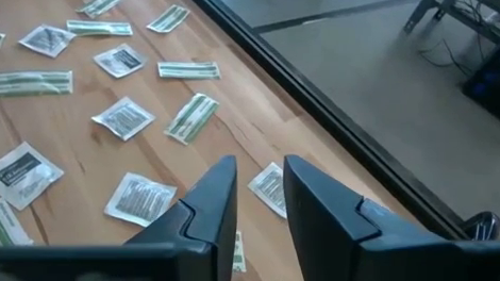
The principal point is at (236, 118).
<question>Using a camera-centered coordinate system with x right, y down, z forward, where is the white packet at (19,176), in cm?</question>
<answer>(-20.8, 6.0, 33.2)</answer>
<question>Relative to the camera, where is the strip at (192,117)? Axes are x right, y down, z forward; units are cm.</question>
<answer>(-5.4, 0.5, 44.2)</answer>
